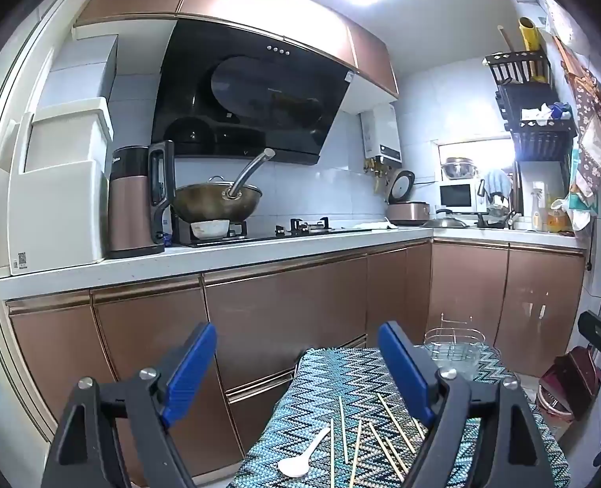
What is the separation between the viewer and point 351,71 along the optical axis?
1012 mm

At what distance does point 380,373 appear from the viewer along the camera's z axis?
0.542 metres

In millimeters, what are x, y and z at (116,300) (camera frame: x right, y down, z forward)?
(-381, 111, 386)

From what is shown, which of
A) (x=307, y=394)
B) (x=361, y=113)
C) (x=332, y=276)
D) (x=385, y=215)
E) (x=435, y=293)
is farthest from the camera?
(x=385, y=215)

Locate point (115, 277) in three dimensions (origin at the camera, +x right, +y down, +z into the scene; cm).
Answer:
(-37.4, 6.1, 38.2)

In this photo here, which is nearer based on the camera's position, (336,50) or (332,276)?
(332,276)

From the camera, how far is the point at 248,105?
82.9 centimetres

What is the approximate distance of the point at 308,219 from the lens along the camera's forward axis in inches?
55.43

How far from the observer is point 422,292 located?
1161mm

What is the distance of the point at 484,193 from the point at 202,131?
1.549 m

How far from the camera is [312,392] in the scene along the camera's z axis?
1.632ft

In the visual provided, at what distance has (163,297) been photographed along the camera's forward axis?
44.9cm

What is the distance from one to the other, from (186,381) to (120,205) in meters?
0.525

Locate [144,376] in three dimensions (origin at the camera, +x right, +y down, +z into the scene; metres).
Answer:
(-0.063, 0.052, 0.072)

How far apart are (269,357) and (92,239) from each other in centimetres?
54.0

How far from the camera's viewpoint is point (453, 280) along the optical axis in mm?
1109

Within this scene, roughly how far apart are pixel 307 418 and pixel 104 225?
649 mm

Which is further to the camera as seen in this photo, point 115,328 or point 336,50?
point 336,50

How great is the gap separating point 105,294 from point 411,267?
1.159 m

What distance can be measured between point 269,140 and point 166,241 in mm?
695

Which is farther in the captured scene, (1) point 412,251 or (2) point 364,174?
(2) point 364,174

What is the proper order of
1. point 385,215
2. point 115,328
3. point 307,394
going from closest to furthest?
point 115,328, point 307,394, point 385,215

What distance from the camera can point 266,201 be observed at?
4.073 feet
